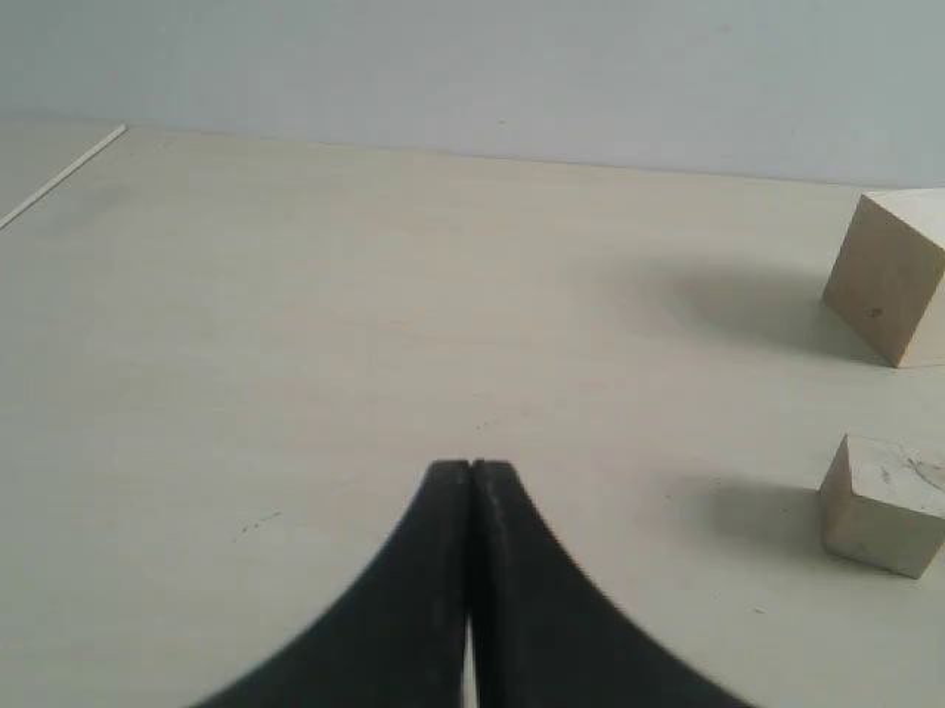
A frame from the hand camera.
closer_to_gripper the large pale wood cube at 883,286 or the small cube at 880,490: The small cube.
